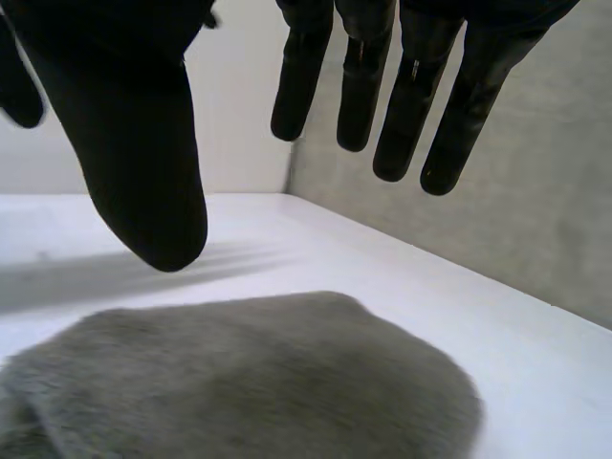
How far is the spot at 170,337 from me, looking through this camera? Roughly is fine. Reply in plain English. The spot at 170,337 sits about 0.29 m away.
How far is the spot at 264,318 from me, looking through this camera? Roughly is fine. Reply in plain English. The spot at 264,318 sits about 0.35 m away.
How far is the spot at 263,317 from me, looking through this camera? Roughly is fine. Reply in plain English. The spot at 263,317 sits about 0.35 m away.
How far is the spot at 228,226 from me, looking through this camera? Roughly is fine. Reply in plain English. The spot at 228,226 sits about 0.59 m away.
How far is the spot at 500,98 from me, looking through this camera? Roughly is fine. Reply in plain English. The spot at 500,98 sits about 0.60 m away.
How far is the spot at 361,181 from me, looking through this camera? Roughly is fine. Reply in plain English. The spot at 361,181 sits about 0.80 m away.
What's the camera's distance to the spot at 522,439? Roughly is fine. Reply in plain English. Estimated at 0.28 m.
